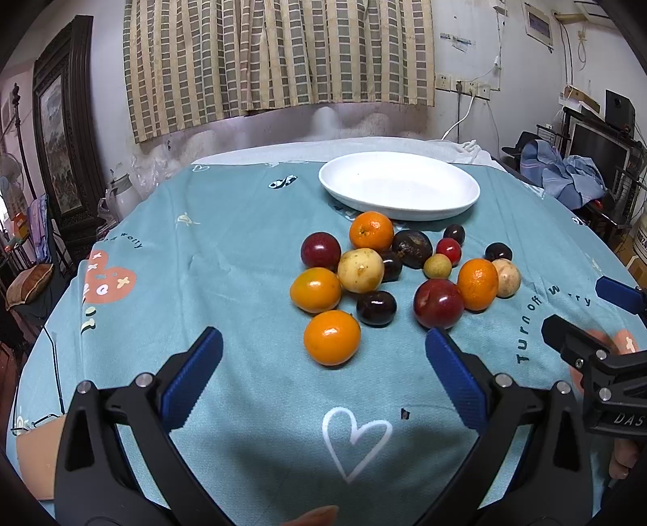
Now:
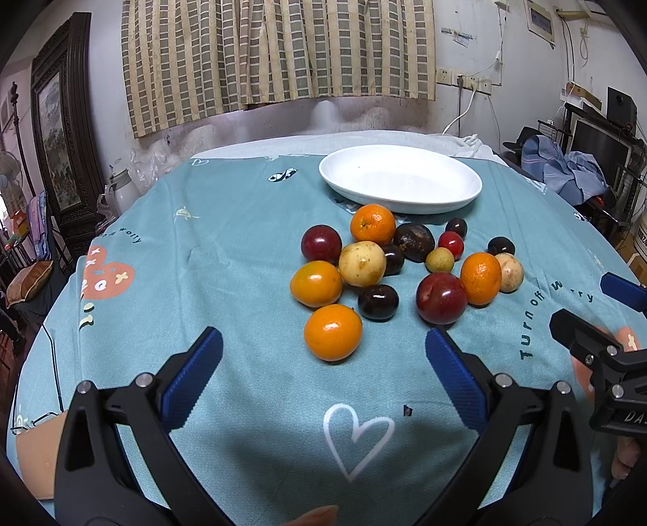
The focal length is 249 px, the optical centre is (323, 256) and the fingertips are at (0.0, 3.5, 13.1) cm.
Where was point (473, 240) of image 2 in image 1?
[471, 246]
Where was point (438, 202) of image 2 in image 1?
[436, 209]
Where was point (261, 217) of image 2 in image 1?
[262, 224]
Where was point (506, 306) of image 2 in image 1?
[503, 311]
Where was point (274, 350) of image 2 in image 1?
[275, 355]
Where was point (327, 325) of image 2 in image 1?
[326, 330]
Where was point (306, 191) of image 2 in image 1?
[306, 199]
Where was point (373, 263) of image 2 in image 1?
[371, 270]
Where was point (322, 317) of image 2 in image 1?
[321, 322]
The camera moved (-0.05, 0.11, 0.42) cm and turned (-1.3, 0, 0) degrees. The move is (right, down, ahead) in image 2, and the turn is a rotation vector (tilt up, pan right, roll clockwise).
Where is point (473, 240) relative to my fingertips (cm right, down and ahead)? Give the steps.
In image 1: (471, 246)
Lens distortion: too large to triangulate
Estimated depth ≈ 25.4 cm
Right of the camera ≈ 17.6 cm
Down from the camera ≈ -1.9 cm
Offset = (right, down, depth) − fingertips = (17.6, -1.9, 25.4) − (0.0, 3.5, 13.1) = (17.6, -5.4, 12.3) cm
If I closed now, would that point be between the fingertips? no
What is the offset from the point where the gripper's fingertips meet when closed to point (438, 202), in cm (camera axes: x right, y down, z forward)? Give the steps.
In image 1: (436, 209)
Lens distortion: small
With the camera's turn undone = (436, 209) rotated by (1.3, 0, 0) degrees = (437, 203)
Shift in x = 437 − 438 = -1 px, too small to triangulate
Estimated depth ≈ 25.7 cm
Right of the camera ≈ 13.1 cm
Down from the camera ≈ -6.2 cm
Offset = (right, down, depth) − fingertips = (13.1, -6.2, 25.7) − (0.0, 3.5, 13.1) = (13.1, -9.7, 12.6) cm
If I closed now, would that point be between the fingertips? no
